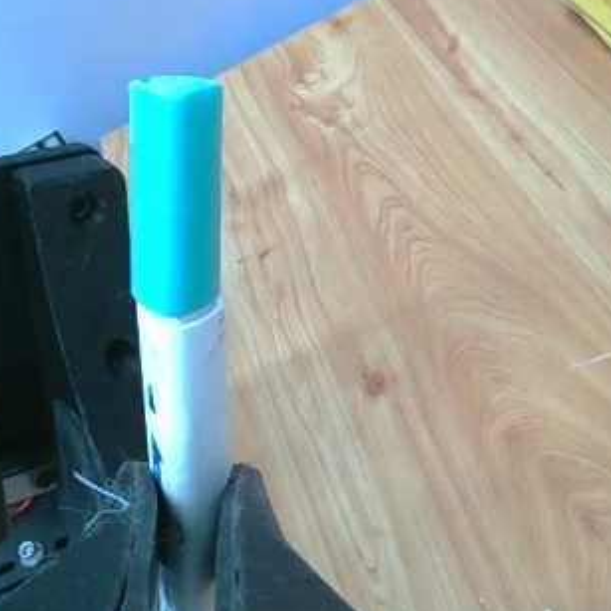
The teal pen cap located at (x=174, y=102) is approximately 1.1 centimeters in width.
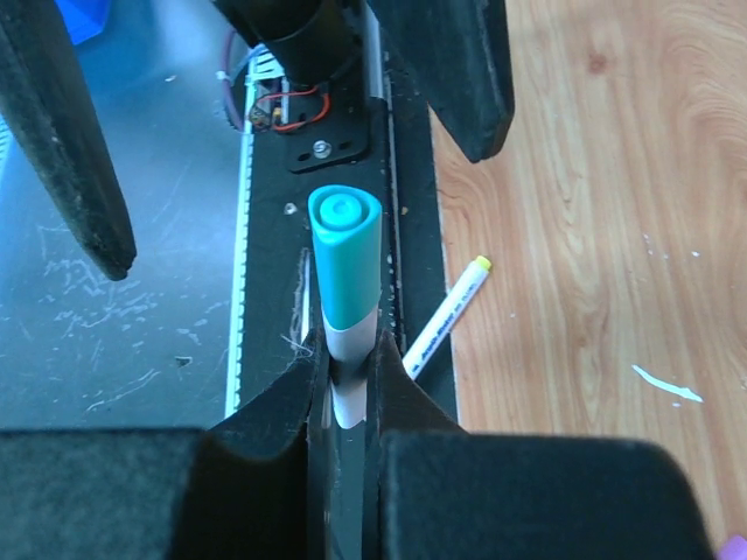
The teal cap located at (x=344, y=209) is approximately 1.1 centimeters in width.
